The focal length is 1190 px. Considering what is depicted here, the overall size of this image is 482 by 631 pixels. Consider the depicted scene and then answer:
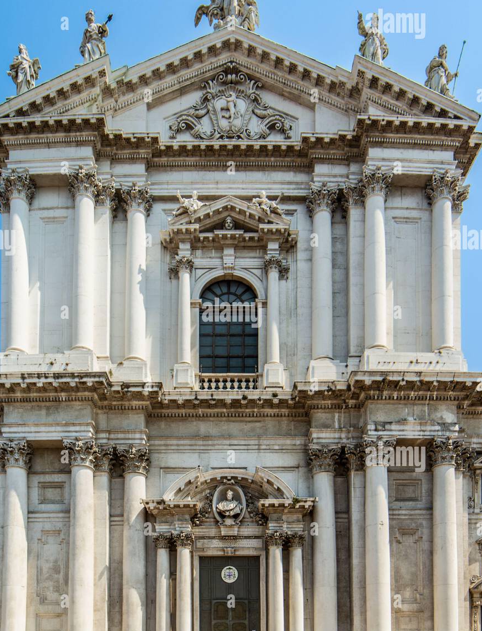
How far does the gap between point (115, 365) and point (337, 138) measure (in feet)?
34.5

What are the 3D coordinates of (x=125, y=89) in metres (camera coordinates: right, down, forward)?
(-3.93, -7.68, 40.72)

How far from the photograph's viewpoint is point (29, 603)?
36191mm

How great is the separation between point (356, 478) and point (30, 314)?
38.5 feet

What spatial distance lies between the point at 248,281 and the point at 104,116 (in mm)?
7207

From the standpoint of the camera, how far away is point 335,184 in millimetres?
39900

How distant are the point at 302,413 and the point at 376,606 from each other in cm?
656

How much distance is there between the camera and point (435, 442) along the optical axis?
3648 cm

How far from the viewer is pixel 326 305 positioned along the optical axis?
38.8m

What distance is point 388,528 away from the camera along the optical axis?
36.4 m

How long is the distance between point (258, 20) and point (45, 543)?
65.1 ft

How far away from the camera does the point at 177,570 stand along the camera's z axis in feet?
120

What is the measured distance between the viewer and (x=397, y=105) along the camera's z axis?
131ft

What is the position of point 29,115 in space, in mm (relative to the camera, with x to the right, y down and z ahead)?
(-7005, -6627, 39552)

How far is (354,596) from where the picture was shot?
36.1 m

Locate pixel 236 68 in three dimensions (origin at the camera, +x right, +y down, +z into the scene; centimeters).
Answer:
(-15, -853, 4139)

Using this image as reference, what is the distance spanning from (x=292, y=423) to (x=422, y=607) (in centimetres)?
701

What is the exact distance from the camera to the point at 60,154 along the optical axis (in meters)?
39.4
